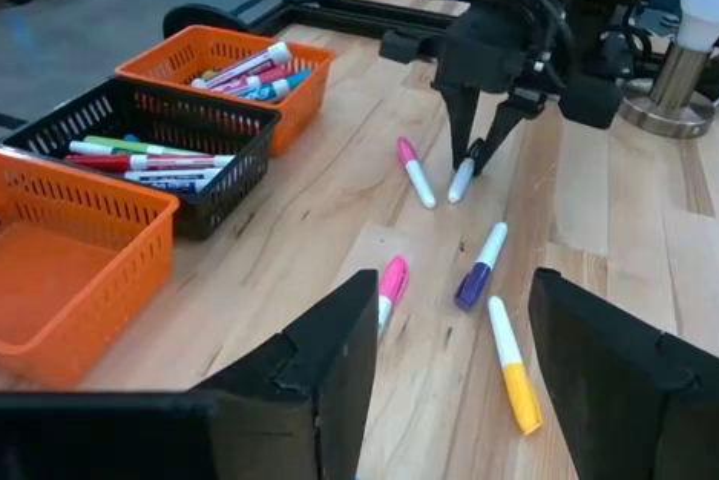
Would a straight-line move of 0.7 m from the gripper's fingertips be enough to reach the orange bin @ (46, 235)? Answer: yes
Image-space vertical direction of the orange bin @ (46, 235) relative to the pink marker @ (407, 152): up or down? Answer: down
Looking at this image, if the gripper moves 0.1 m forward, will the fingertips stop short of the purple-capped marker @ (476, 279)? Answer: yes
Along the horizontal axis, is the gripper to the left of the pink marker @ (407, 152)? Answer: no
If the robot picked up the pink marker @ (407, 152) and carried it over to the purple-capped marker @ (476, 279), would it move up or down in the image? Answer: down
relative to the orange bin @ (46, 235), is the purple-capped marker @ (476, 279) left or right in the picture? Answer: right
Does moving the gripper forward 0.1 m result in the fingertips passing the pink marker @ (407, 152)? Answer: no
